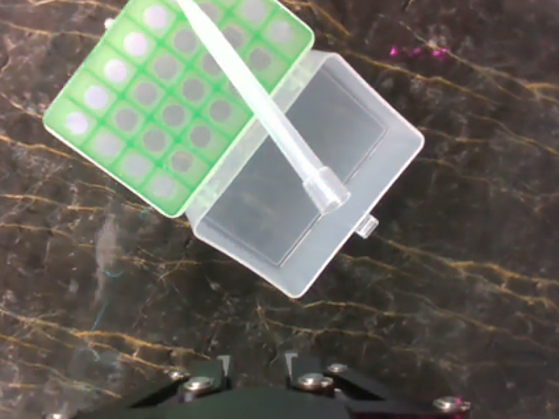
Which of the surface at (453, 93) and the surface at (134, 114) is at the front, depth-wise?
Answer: The surface at (134, 114)
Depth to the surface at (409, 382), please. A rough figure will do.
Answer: 0.49 m
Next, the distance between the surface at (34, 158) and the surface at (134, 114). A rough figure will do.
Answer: 0.16 m
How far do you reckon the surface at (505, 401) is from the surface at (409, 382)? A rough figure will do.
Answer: 0.08 m
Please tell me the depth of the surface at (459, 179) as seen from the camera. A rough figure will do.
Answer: 0.46 m
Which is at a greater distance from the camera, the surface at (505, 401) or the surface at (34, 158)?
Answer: The surface at (505, 401)
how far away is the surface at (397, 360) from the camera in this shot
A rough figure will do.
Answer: 0.48 m
